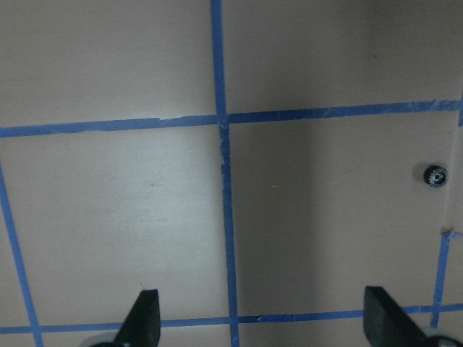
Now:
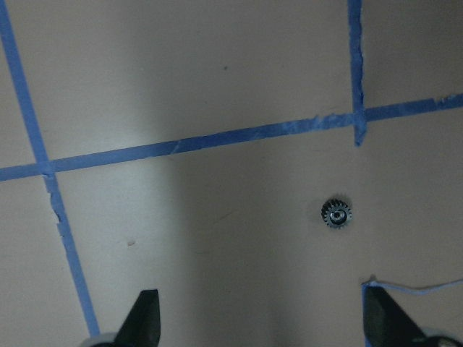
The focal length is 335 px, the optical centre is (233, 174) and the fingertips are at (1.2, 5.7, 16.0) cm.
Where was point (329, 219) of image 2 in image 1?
[431, 179]
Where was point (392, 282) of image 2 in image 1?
out of view
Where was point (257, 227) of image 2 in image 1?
[374, 181]
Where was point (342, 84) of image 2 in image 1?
[457, 78]
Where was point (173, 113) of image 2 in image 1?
[329, 86]
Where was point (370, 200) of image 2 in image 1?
[462, 168]
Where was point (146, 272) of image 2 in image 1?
[281, 211]
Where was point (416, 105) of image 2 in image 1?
out of view
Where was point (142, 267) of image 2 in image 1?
[278, 207]
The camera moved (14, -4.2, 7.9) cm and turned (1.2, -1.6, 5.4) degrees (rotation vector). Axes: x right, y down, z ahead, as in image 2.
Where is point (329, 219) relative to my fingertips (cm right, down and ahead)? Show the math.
Match in image 1: (431, 179)
Lens distortion: small
Corrected for the turn = (431, 179) rotated by (-1.2, 1.6, -5.4) degrees = (444, 167)
Shift in x = 444 - 329 = 115 px
Pixels from centre = 444 - 233 = 211 px
Depth = (focal length * move right - pixels from centre * move ahead) / shift = (335 * 14 - 211 * 7.9) / 115 = (4690 - 1666.9) / 115 = 3023.1 / 115 = 26.3 cm
Right of the camera = (x - centre x) * depth / focal length = (329 - 233) * 26.3 / 335 = 7.5 cm
Down from the camera = (y - centre y) * depth / focal length = (219 - 174) * 26.3 / 335 = 3.5 cm
Offset = (right, down, depth) - fingertips = (7.5, 3.5, 26.3) - (1.2, 5.7, 16.0) = (6.3, -2.2, 10.3) cm
Between the fingers? no
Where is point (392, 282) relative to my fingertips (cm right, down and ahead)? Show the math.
Match in image 1: out of view, so can't triangulate
Estimated depth ~ 28.4 cm
Right of the camera = (x - centre x) * depth / focal length = (392 - 233) * 28.4 / 335 = 13.5 cm
Down from the camera = (y - centre y) * depth / focal length = (282 - 174) * 28.4 / 335 = 9.2 cm
Offset = (right, down, depth) - fingertips = (13.5, 9.2, 28.4) - (1.2, 5.7, 16.0) = (12.3, 3.5, 12.4) cm
Between the fingers? no
